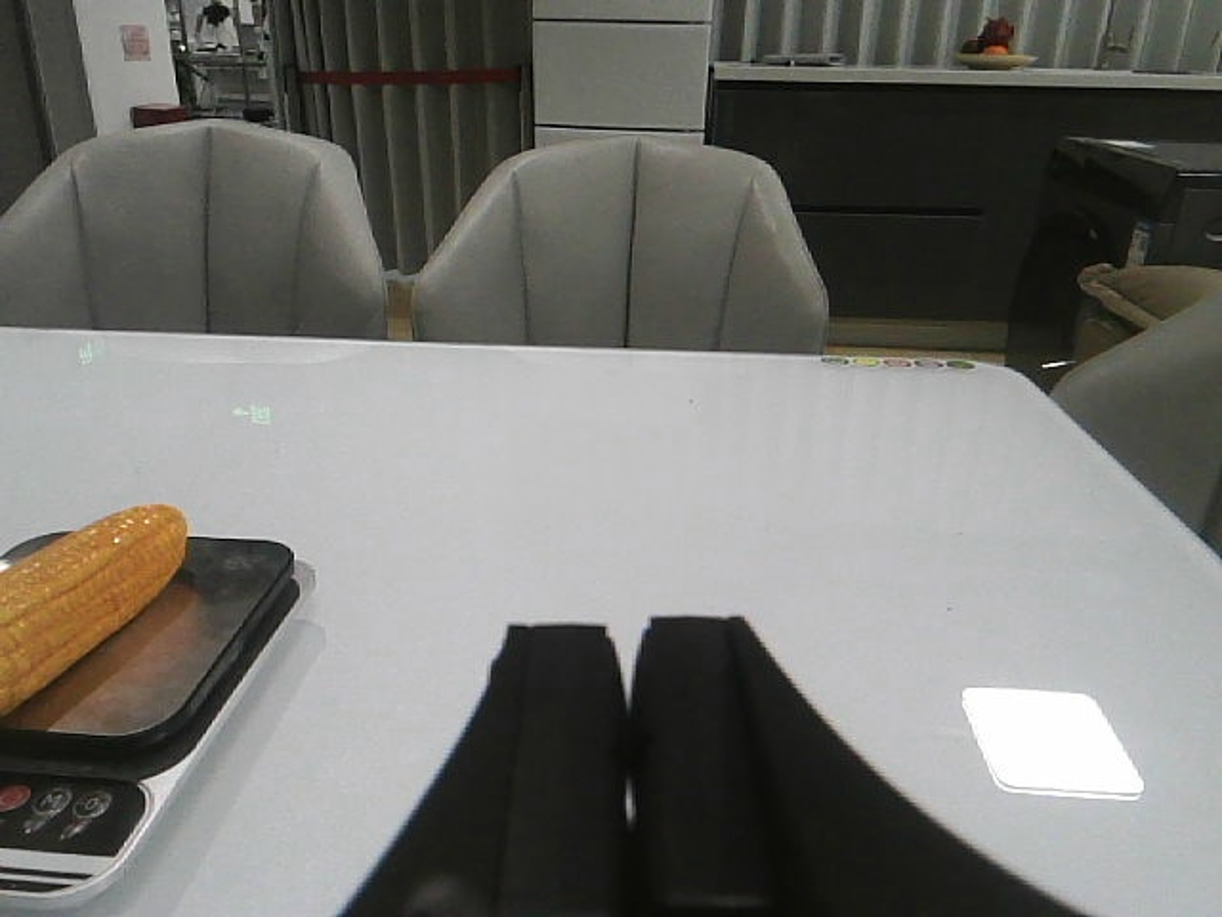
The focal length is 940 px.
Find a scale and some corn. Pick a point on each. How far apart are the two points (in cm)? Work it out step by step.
Scale: pixel (100, 749), depth ≈ 33.5 cm
Corn: pixel (69, 593), depth ≈ 35.9 cm
Difference across the image ≈ 5.7 cm
Depth difference = 35.9 − 33.5 = 2.4 cm
Straight-line distance = √(difference across the image² + depth difference²) = √(5.7² + 2.4²) = 6.2 cm
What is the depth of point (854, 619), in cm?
47.7
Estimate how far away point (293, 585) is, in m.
0.444
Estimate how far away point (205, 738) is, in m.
0.354
